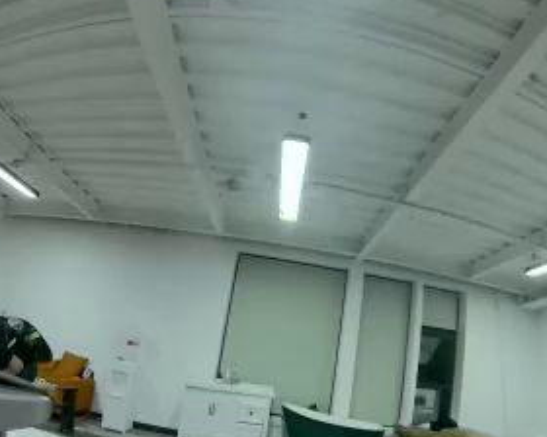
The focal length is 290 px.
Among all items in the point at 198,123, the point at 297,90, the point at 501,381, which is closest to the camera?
the point at 297,90

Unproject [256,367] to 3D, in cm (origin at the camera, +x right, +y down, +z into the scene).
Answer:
(-25.0, 185.6, 339.0)

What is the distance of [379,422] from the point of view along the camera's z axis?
3036 millimetres

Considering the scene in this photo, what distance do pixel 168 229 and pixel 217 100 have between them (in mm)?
2393

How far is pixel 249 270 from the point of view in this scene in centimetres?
397.6

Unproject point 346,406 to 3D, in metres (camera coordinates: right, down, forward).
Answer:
(0.899, 2.312, 3.057)

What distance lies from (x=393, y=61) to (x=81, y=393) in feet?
14.48

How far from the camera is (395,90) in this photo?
1829 mm

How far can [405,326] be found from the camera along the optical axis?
3.64 m

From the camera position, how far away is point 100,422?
2812mm

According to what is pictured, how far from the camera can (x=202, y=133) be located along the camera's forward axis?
255.3 centimetres

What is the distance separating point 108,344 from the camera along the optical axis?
11.171 ft

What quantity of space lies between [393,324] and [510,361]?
2048 millimetres

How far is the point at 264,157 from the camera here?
2.71 metres

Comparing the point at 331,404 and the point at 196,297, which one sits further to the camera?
the point at 196,297

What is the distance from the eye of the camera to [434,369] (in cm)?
343.1

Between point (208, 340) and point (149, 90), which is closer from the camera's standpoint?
point (149, 90)

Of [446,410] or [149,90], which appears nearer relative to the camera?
[149,90]

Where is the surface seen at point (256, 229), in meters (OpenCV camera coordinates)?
(-0.216, 0.132, 3.902)

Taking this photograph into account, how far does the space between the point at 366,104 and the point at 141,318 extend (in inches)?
136.75

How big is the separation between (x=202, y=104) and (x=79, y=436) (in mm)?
2180

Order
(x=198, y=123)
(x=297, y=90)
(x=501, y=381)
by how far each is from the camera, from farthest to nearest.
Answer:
(x=501, y=381), (x=198, y=123), (x=297, y=90)

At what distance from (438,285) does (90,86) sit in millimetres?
4544
